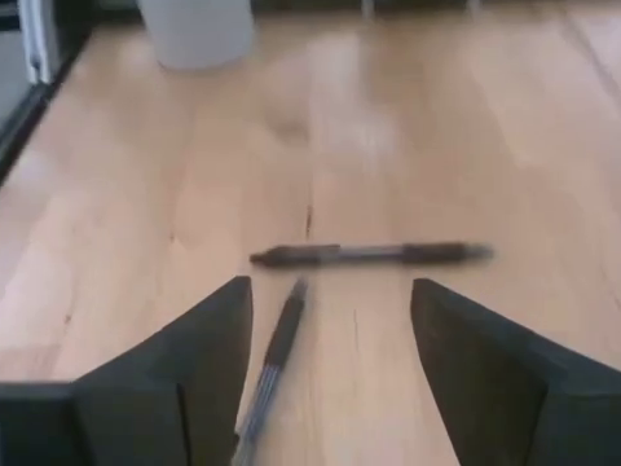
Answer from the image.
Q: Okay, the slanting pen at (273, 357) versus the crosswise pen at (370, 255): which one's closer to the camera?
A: slanting pen
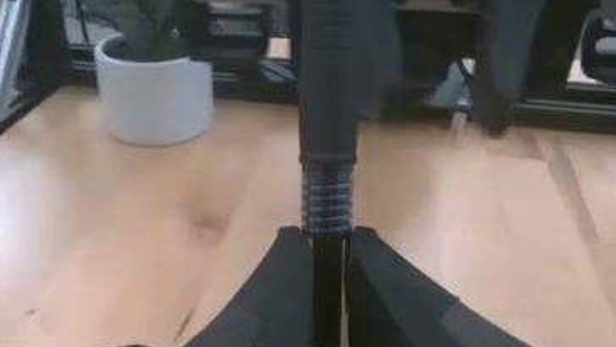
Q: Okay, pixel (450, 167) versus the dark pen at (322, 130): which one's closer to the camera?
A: dark pen at (322, 130)
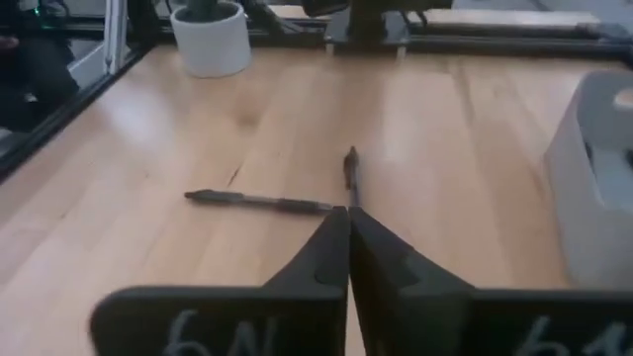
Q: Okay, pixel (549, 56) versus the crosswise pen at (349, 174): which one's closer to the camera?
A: crosswise pen at (349, 174)
